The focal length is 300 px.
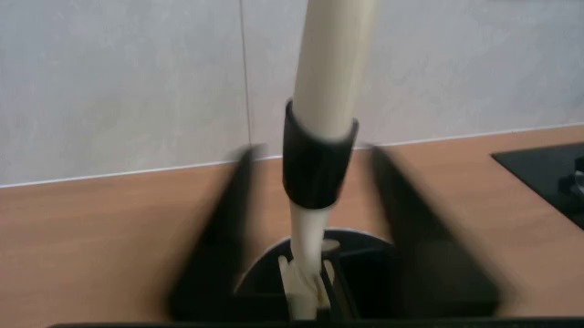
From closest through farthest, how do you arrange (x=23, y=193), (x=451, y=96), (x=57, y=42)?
(x=57, y=42) < (x=23, y=193) < (x=451, y=96)

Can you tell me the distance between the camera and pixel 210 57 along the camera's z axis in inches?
17.63

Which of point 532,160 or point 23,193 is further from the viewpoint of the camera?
point 532,160

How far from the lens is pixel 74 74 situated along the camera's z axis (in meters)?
0.420

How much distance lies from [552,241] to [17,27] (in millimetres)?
800

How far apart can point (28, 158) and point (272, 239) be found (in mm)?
412

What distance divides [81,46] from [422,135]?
24.67 inches

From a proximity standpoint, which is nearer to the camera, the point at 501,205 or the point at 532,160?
the point at 501,205

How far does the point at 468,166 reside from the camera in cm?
59.0

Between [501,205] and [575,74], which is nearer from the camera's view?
[501,205]

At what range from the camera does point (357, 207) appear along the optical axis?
47.9cm

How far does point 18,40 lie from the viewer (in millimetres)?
382

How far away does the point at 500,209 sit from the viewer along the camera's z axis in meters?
0.497

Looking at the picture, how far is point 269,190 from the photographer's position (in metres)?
0.492

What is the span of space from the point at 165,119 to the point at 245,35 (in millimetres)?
190

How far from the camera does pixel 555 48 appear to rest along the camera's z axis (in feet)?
1.931

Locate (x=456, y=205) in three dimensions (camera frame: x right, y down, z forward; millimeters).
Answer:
(281, 66, 499)

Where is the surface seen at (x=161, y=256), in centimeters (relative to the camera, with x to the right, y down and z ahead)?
(-16.9, 11.9, 39.2)

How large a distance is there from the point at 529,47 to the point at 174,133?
68.8 cm

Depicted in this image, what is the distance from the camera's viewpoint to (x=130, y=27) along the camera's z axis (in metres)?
0.400

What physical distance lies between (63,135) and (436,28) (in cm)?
63.5

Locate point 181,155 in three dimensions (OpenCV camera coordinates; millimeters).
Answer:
(-196, -20, 537)

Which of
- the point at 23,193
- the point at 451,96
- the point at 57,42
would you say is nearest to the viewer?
the point at 57,42
